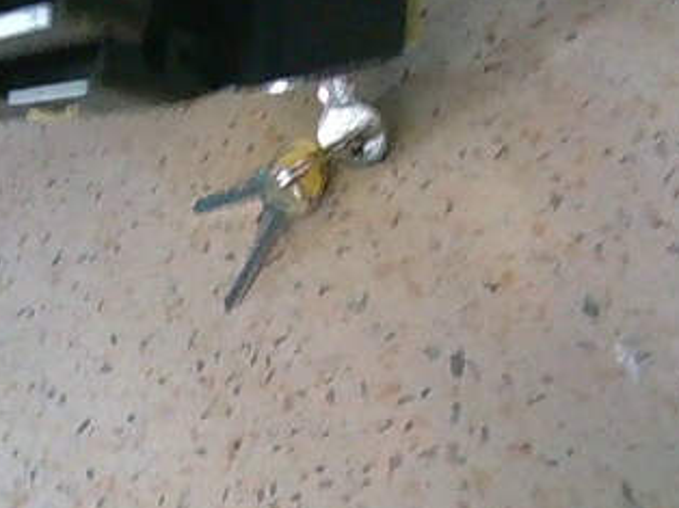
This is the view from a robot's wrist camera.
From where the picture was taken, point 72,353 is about 8.6 inches away.
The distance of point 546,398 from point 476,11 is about 3.7 inches.
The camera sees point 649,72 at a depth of 6.4 inches.
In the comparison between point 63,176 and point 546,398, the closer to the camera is point 546,398.
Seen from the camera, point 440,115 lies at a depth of 7.3 inches.
